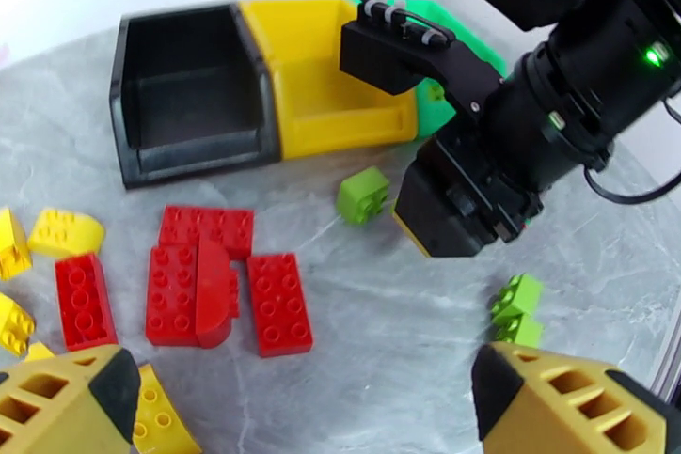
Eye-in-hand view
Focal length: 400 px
If the red lego near (x=79, y=276) tows the green brick near (x=524, y=332) behind it, which way is the pair heading in the image, left or right?
left
From the camera's view, which of left or right makes the statement 'the red lego near (x=79, y=276) lies to the ___ of the green lego near (x=361, y=195)' untrue?
right
From which side should air be blown at the green brick near (x=524, y=332) to move it toward the photo's middle, left or right?
right
